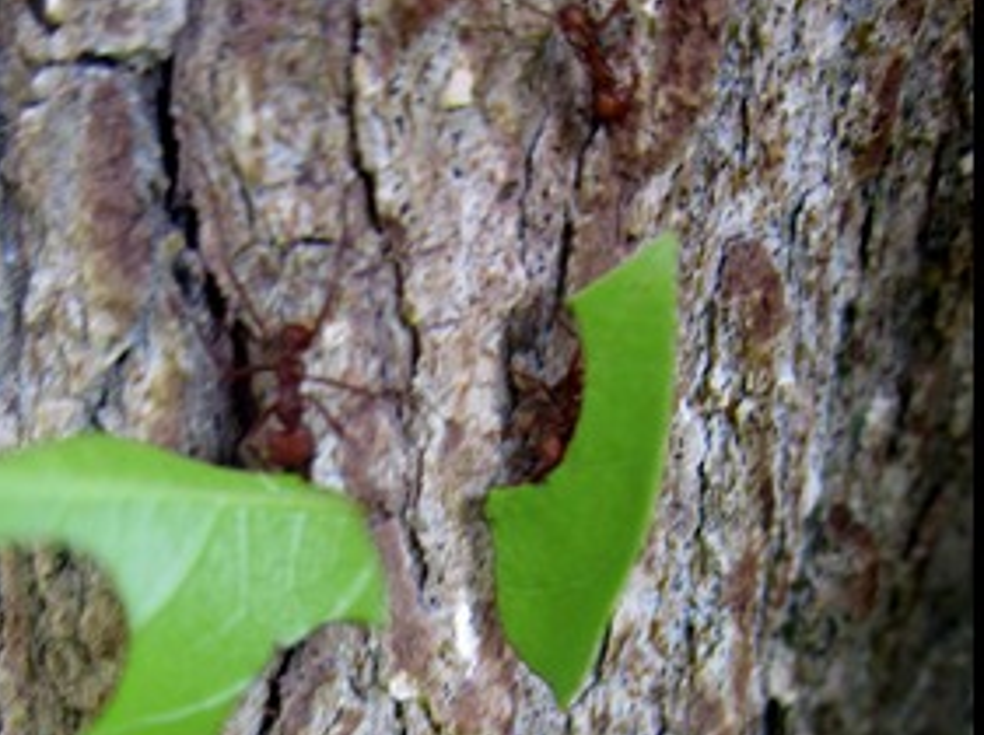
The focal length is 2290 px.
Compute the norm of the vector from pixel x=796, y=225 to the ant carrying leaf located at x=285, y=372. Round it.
3 cm

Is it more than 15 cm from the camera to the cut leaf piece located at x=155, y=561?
No

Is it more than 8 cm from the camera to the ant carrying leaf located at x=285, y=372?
Yes

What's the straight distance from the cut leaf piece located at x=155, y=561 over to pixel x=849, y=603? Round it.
6 cm

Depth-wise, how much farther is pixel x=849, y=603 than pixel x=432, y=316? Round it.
3 cm

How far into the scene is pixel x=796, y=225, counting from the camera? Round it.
12 cm

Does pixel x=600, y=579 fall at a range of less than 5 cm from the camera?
No

